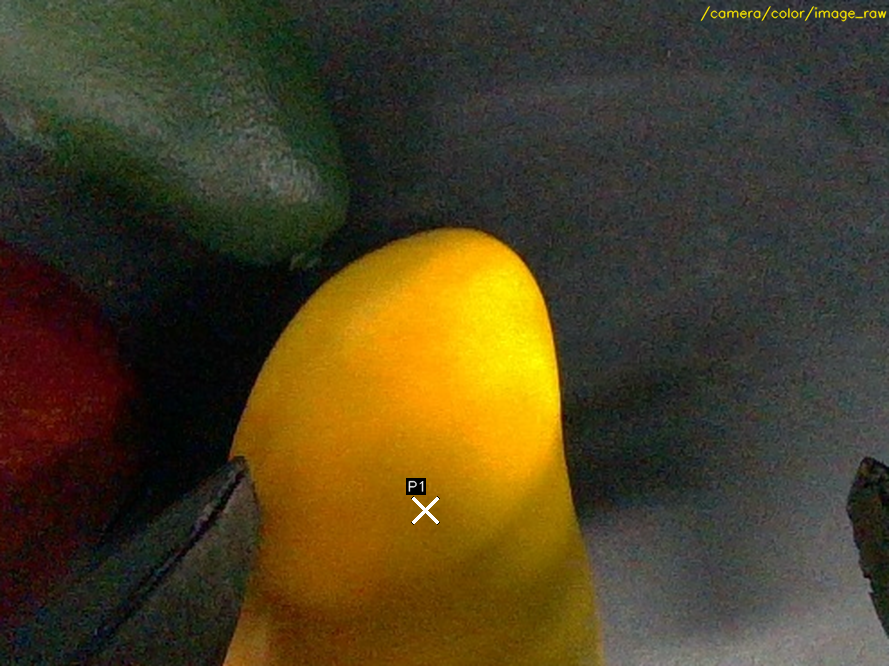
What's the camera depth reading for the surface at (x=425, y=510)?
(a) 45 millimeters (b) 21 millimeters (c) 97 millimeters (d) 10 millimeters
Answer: c
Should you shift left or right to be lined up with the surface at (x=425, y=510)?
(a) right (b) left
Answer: b
